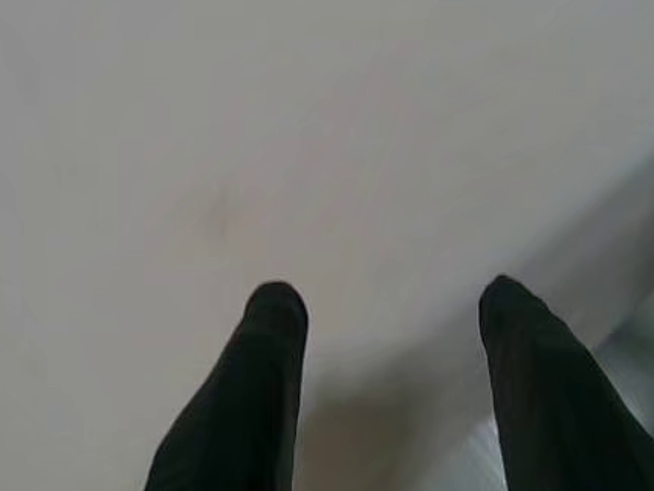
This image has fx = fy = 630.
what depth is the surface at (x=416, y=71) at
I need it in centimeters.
Approximately 30.0 cm.

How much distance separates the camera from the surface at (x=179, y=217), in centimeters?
Its depth is about 29.6 cm.

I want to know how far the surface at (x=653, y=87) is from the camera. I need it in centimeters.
Looks like 27.9 cm.

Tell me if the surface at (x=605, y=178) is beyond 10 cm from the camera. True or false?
True.

